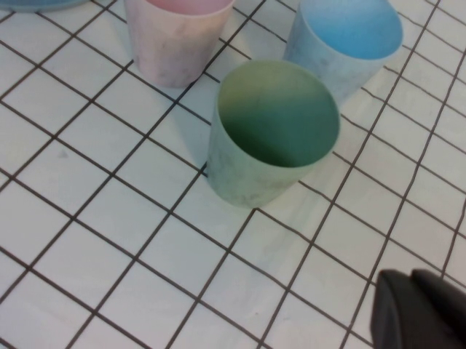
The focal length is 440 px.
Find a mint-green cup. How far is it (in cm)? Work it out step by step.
Position in the image: (275, 123)
Opposite edges: (266, 202), (283, 61)
Apparent size = sqrt((283 - 266)^2 + (202 - 61)^2) = 142 px
True size: about 9.6 cm
Depth = focal length * true size / apparent size = 440 * 9.6 / 142 = 29.7 cm
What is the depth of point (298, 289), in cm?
30.9
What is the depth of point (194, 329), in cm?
28.1
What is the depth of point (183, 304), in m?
0.29
